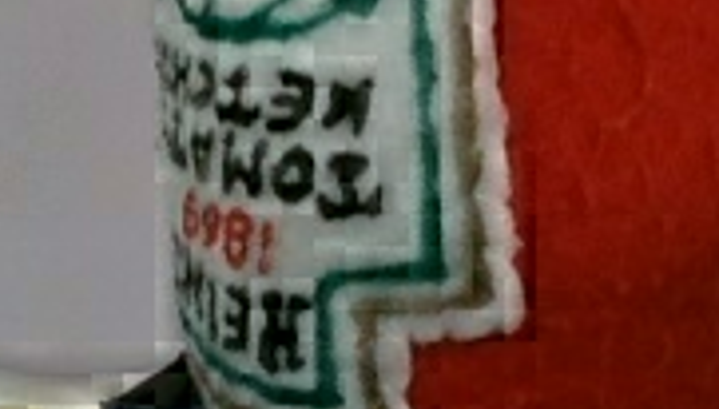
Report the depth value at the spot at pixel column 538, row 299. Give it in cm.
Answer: That's 12.2 cm.
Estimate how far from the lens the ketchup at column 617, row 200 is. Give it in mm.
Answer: Roughly 121 mm.
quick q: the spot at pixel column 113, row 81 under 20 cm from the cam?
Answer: no
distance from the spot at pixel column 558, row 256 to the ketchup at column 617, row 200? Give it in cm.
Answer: Around 0.8 cm.
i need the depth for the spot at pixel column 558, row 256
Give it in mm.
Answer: Its depth is about 121 mm.
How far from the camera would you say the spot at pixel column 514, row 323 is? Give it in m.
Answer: Roughly 0.123 m from the viewpoint.
